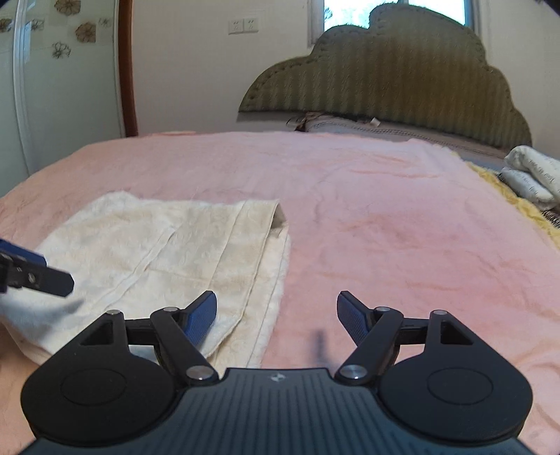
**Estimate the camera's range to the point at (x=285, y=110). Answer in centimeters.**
132.7 cm

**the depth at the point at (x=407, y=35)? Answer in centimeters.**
98.8 cm

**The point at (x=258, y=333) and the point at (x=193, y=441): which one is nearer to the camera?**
the point at (x=193, y=441)

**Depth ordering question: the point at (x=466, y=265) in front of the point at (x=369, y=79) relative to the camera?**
yes

